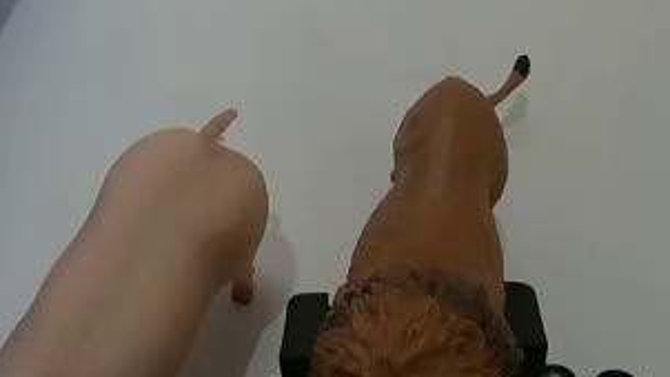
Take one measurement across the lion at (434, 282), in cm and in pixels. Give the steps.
Physical span ≈ 2.7 cm
Endpoints: (344, 280), (502, 284)
Span in pixels = sqrt((502 - 344)^2 + (284 - 280)^2) = 158 px
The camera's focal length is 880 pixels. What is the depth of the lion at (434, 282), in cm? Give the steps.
Distance from the camera = focal length * physical span / span in pixels = 880 * 2.7 / 158 = 15.0 cm
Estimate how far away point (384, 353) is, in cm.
13.6
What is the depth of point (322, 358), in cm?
14.1
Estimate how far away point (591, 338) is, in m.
0.203
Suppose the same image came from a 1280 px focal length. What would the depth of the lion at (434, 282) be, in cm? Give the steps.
Distance from the camera = focal length * physical span / span in pixels = 1280 * 2.7 / 158 = 21.9 cm
